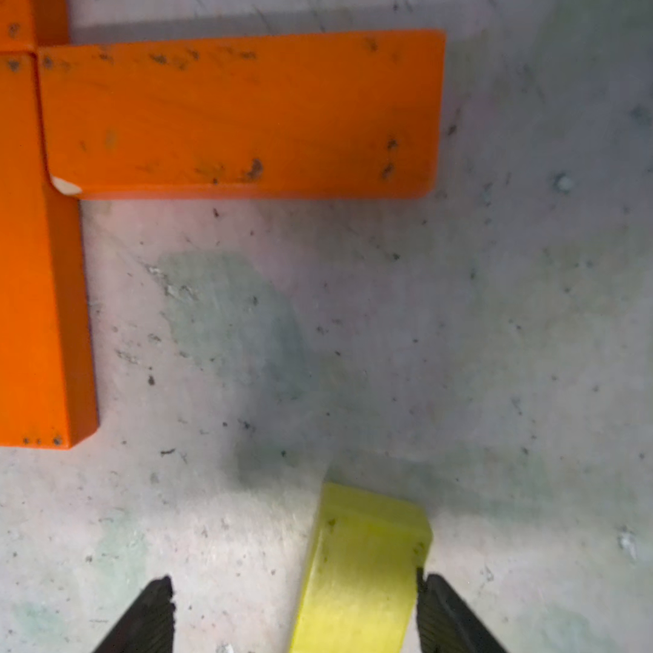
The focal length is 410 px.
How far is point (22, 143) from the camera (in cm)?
9.9
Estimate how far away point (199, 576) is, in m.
0.13
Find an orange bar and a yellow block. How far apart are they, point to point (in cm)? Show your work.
Orange bar: at (298, 116), depth ~ 9.0 cm
Yellow block: at (371, 538), depth ~ 10.4 cm
Difference in the image plane ~ 9.5 cm
Depth difference = 10.4 - 9.0 = 1.4 cm
Straight-line distance = sqrt(difference in the image plane**2 + depth difference**2) = sqrt(9.5**2 + 1.4**2) = 9.6 cm
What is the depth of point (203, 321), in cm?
11.6
